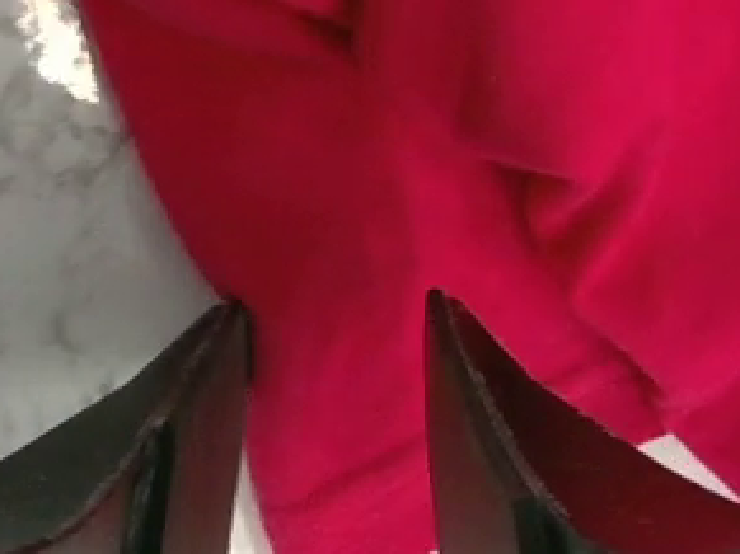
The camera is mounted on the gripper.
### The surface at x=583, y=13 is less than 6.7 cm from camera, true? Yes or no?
no

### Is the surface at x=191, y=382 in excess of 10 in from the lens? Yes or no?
no

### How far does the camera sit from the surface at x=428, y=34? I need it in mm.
~129 mm

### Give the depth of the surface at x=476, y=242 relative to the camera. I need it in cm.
~15.6 cm

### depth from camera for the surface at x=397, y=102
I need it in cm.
~13.6 cm

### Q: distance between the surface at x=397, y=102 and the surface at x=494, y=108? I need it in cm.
~1.3 cm

